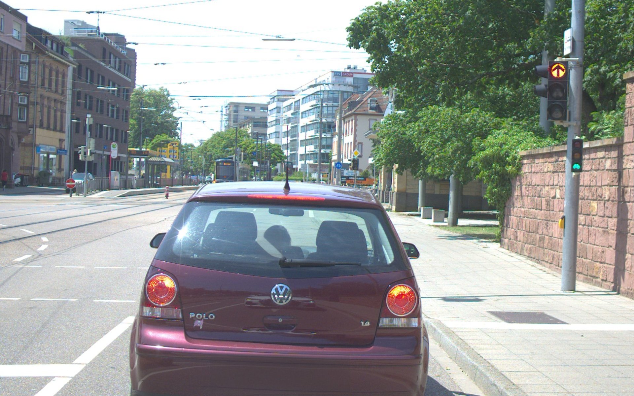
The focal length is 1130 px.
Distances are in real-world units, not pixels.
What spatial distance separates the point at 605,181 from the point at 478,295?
296cm

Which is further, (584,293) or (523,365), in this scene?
(584,293)

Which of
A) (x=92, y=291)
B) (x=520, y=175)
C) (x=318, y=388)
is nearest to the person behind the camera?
(x=318, y=388)

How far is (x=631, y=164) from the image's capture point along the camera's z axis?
50.4 ft

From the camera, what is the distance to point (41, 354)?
921 centimetres

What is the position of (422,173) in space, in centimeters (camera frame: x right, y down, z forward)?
(567, -106, 5986)

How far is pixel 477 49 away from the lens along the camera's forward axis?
27.5 m

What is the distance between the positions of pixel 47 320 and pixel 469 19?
1740cm

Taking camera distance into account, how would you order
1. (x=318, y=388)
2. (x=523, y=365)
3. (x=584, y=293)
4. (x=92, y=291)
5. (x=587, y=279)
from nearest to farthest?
(x=318, y=388), (x=523, y=365), (x=92, y=291), (x=584, y=293), (x=587, y=279)

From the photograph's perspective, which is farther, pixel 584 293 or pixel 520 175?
pixel 520 175

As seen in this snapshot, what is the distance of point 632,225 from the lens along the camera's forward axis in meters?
15.1

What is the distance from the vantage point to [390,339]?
5788 mm

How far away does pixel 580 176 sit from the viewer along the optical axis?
50.4 ft

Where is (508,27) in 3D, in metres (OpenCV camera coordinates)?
(4.90, -4.18, 28.62)

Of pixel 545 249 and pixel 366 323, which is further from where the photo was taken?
pixel 545 249

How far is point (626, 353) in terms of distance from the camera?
968 centimetres

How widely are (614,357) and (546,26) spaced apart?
18.8 meters

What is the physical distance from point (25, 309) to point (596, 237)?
8.88 metres

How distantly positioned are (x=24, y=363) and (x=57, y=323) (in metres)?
2.38

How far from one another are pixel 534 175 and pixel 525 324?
1050 centimetres

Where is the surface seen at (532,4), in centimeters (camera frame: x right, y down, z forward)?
(518, -447, 2689)

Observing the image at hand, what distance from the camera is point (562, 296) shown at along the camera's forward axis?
1506 cm

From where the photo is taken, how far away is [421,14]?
27125 mm
